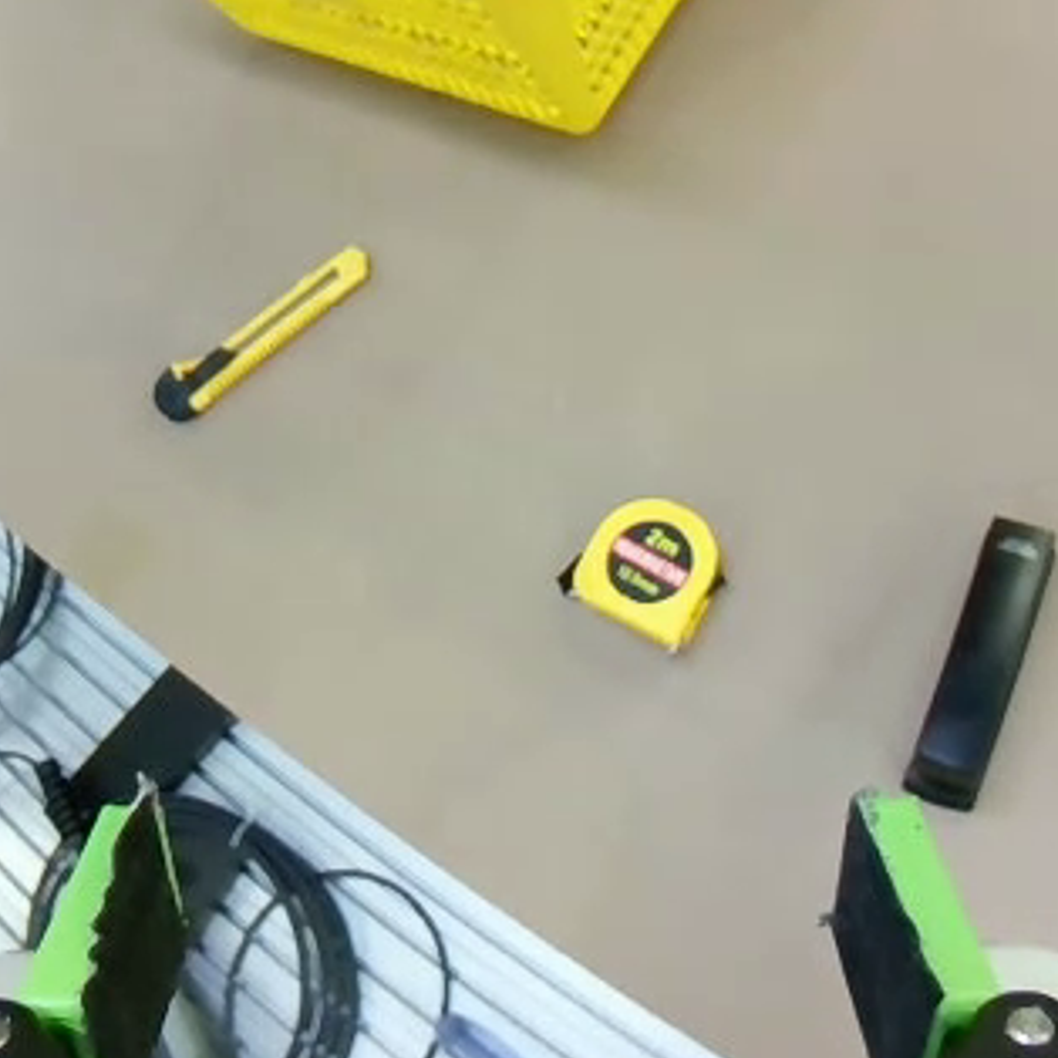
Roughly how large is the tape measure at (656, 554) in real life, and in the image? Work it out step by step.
Actual size ≈ 5.8 cm
Endpoints: (618, 622), (683, 507)
Apparent size = √((683 − 618)² + (622 − 507)²) = 132 px
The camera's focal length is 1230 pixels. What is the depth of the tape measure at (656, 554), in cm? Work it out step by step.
Distance from the camera = focal length × actual size ÷ apparent size = 1230 × 5.8 ÷ 132 = 54.0 cm
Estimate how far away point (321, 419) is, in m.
0.649
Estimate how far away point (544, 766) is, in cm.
54.1
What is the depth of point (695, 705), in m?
0.529
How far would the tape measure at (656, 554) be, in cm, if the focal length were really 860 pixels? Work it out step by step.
Distance from the camera = focal length × actual size ÷ apparent size = 860 × 5.8 ÷ 132 = 37.8 cm
